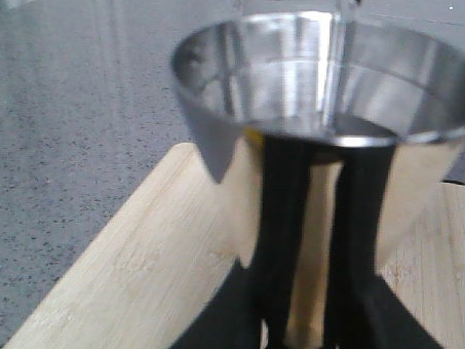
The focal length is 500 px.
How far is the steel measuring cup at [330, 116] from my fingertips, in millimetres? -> Close to 45mm.
